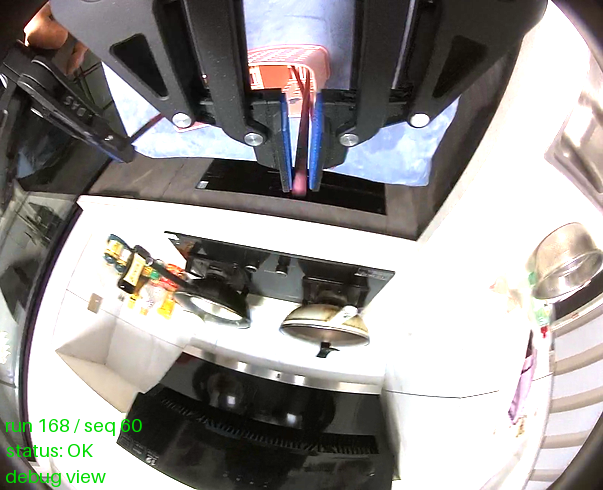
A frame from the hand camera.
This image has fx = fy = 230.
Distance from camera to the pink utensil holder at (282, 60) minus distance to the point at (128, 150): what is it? Approx. 2.4cm
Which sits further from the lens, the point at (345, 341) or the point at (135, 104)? The point at (345, 341)
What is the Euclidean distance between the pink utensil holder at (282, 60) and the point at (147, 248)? Approx. 101.5cm
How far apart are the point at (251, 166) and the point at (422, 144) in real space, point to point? Approx. 54.7cm
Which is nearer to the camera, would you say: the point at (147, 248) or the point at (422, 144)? The point at (422, 144)
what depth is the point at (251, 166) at Approx. 73.0cm
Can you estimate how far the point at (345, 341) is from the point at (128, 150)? Approx. 75.6cm
